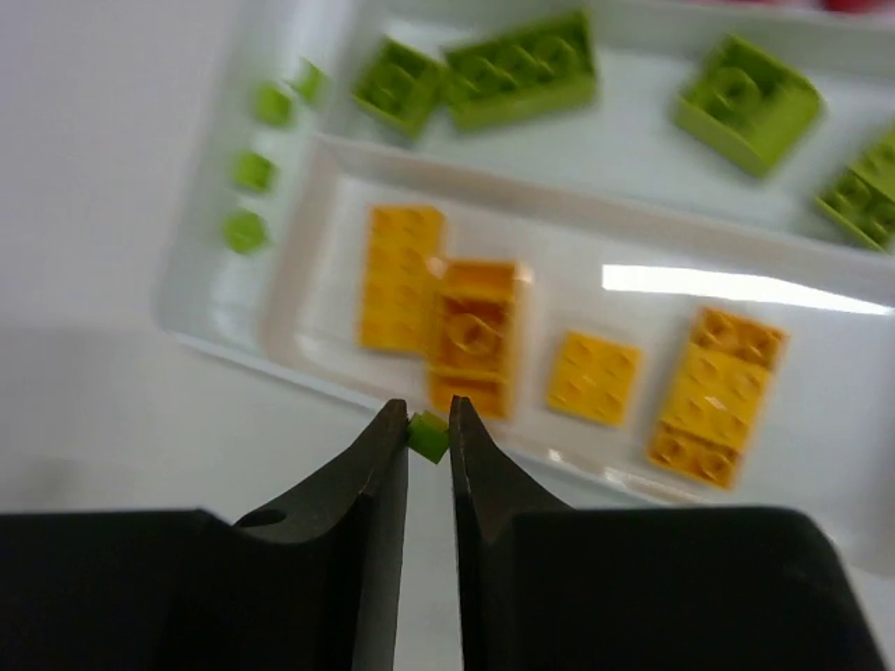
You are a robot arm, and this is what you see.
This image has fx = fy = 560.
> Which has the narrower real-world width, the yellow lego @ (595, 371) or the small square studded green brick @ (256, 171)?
The small square studded green brick
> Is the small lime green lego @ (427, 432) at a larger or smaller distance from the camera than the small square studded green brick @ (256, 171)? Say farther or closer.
Closer
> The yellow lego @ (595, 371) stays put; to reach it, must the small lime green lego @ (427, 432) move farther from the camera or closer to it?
Farther
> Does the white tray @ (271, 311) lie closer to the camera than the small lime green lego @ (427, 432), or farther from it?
Farther
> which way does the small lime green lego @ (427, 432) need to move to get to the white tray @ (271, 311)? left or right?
Left
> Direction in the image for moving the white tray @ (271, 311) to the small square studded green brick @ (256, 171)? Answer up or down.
Up
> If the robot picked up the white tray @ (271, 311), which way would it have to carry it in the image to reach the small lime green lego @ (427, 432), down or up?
Down
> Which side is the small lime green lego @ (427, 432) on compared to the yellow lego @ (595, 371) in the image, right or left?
Left
